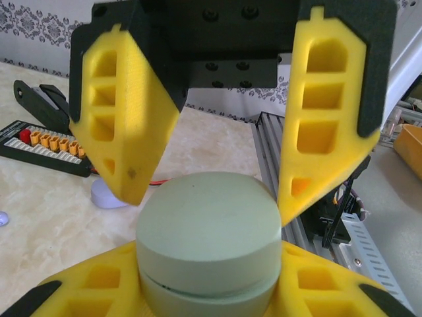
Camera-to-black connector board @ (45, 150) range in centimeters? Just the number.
36.3

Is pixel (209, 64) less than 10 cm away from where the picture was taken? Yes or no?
No

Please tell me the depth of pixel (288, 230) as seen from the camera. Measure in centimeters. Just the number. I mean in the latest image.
38.4

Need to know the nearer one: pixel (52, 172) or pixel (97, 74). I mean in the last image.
pixel (97, 74)

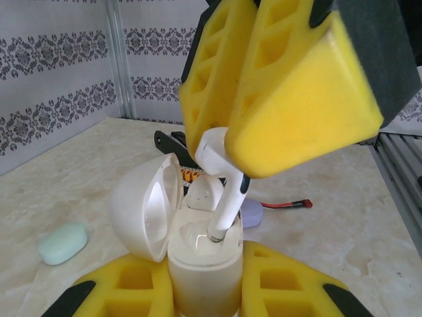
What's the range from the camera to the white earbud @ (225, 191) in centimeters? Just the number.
7.2

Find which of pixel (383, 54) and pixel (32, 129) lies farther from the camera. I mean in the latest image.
pixel (32, 129)

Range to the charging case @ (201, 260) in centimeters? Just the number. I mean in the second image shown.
6.3

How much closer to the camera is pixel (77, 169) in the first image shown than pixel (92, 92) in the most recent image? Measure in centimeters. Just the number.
35.5

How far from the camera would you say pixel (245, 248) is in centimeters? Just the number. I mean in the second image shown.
7.9

